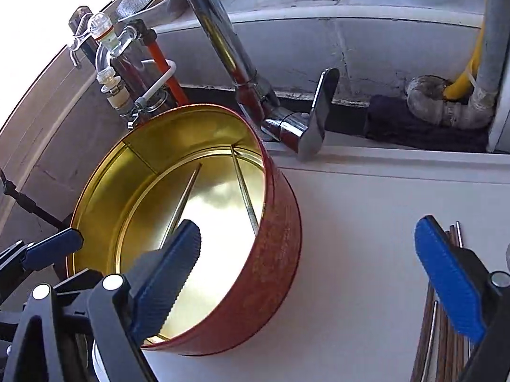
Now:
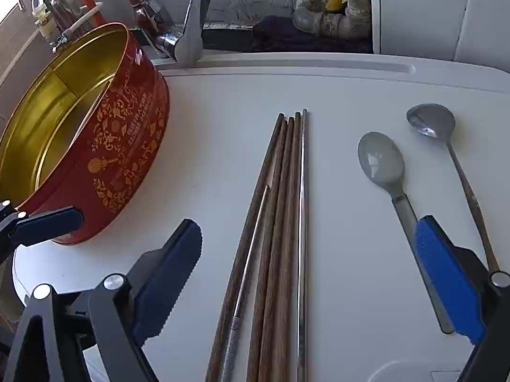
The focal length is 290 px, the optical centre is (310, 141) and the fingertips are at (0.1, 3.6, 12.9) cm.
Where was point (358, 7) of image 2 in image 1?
[485, 103]
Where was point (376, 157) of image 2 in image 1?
out of view
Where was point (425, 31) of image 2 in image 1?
out of view
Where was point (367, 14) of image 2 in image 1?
[491, 110]
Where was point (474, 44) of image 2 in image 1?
out of view
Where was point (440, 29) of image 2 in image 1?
out of view
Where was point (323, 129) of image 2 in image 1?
[474, 237]
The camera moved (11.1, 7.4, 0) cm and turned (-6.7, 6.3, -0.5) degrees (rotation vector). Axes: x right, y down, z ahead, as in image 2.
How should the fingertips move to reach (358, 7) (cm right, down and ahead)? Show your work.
Same point in image 1: (485, 103)
Lens distortion: too large to triangulate
Estimated depth ≈ 29.1 cm
Right of the camera ≈ 5.3 cm
Down from the camera ≈ -14.7 cm
Offset = (right, down, depth) − fingertips = (5.3, -14.7, 29.1) − (0.1, 3.6, 12.9) = (5.2, -18.3, 16.2) cm
Between the fingers? no
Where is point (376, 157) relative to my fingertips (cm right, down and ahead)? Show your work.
Same point in image 1: out of view, so can't triangulate
Estimated depth ≈ 21.7 cm
Right of the camera = (x − centre x) × depth ÷ focal length = (376 − 310) × 21.7 ÷ 290 = 4.9 cm
Down from the camera = (y − centre y) × depth ÷ focal length = (157 − 141) × 21.7 ÷ 290 = 1.2 cm
Offset = (right, down, depth) − fingertips = (4.9, 1.2, 21.7) − (0.1, 3.6, 12.9) = (4.8, -2.4, 8.8) cm
Between the fingers? no
